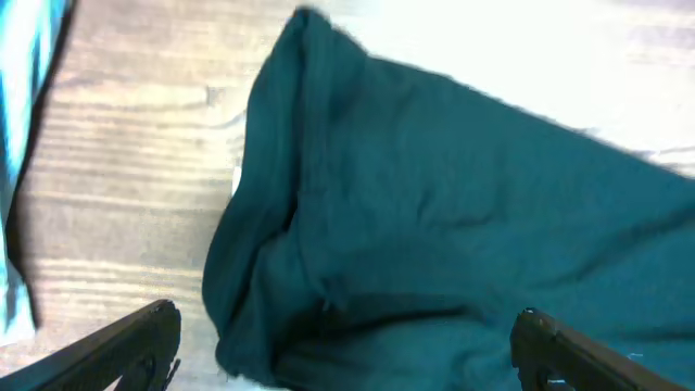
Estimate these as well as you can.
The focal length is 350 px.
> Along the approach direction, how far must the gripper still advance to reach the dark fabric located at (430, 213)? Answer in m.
0.13
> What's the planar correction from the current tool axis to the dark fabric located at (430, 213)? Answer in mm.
52 to the right; 36 down
